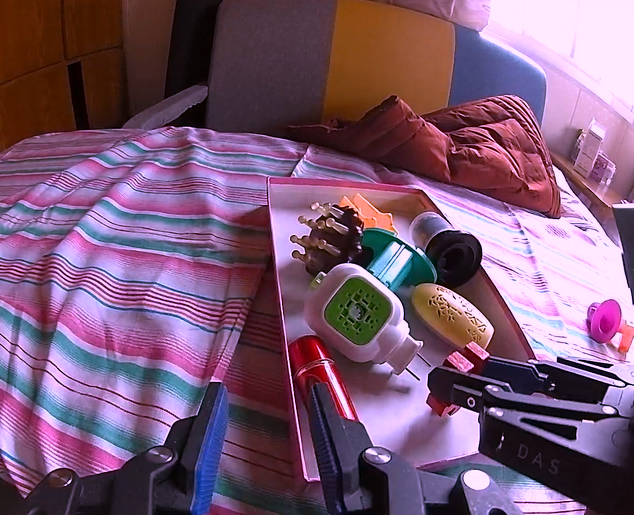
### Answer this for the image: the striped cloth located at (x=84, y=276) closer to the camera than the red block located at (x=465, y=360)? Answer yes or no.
No.

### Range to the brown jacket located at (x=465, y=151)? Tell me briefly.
50.1 centimetres.

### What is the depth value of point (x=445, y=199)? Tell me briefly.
Roughly 46.0 centimetres from the viewpoint.

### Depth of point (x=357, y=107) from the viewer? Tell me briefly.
Somewhere near 96.1 centimetres.

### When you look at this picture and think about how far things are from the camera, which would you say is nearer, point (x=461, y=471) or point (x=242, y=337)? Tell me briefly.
Point (x=461, y=471) is nearer the lens.

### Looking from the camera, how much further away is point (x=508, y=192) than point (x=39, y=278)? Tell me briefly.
Something like 27.7 centimetres.

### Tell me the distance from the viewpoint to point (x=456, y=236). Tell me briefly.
Estimated at 27.2 centimetres.

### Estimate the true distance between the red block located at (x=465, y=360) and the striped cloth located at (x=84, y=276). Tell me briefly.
About 29.1 centimetres.

